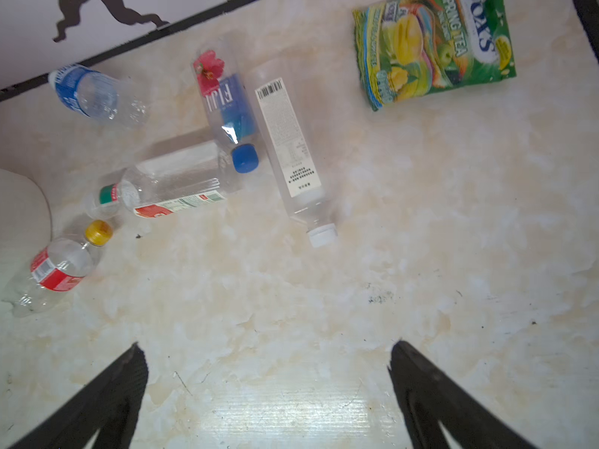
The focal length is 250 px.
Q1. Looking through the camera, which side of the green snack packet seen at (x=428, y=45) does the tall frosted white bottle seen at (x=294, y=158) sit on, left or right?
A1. left

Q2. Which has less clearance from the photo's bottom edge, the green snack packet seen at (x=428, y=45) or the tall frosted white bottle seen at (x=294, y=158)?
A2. the tall frosted white bottle

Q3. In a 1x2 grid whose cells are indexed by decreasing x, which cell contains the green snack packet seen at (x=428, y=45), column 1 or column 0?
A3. column 0

